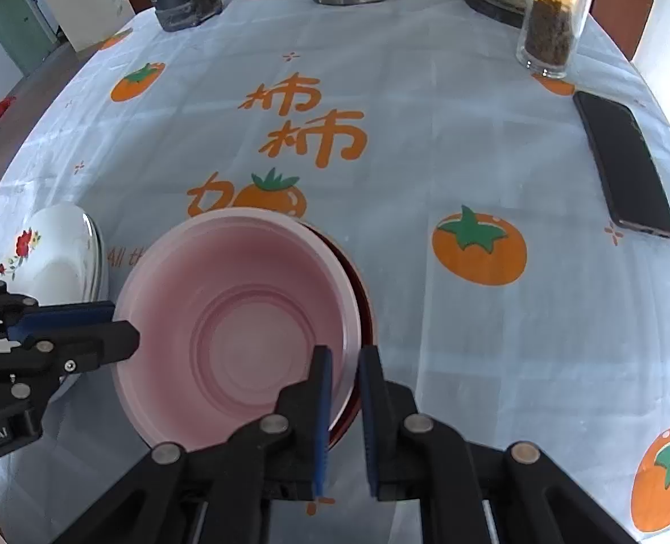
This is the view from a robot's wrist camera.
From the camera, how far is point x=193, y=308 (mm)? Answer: 179 millimetres from the camera.
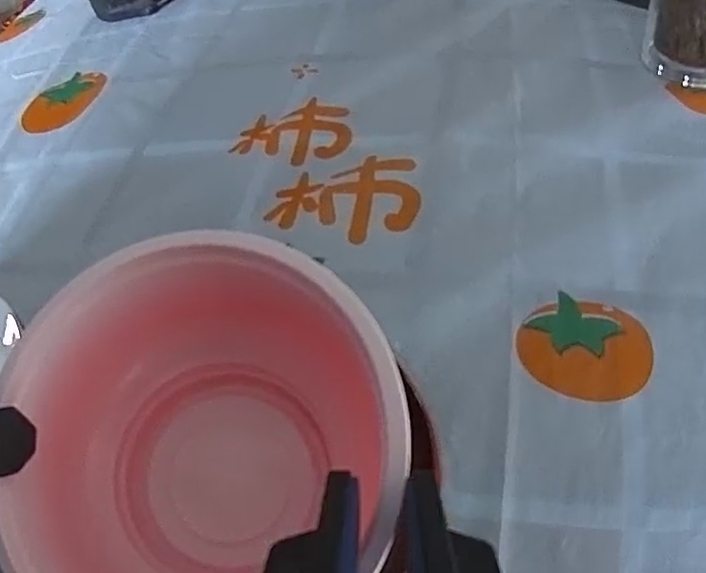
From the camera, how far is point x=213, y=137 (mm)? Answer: 392 millimetres from the camera.
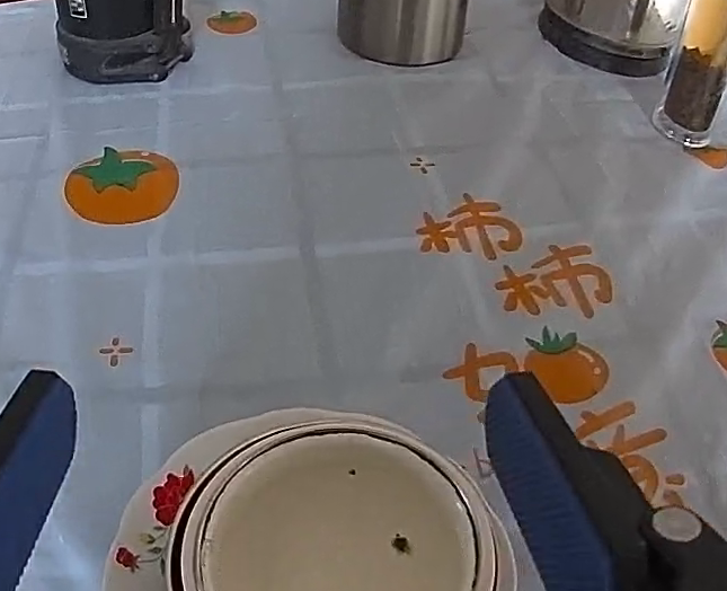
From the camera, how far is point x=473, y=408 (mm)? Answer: 403 millimetres from the camera.
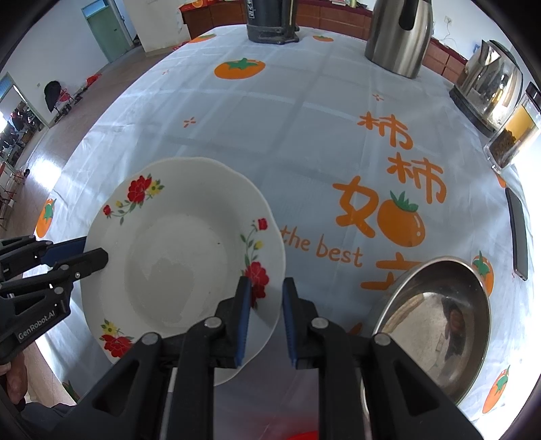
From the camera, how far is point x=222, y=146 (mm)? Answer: 213 millimetres from the camera.
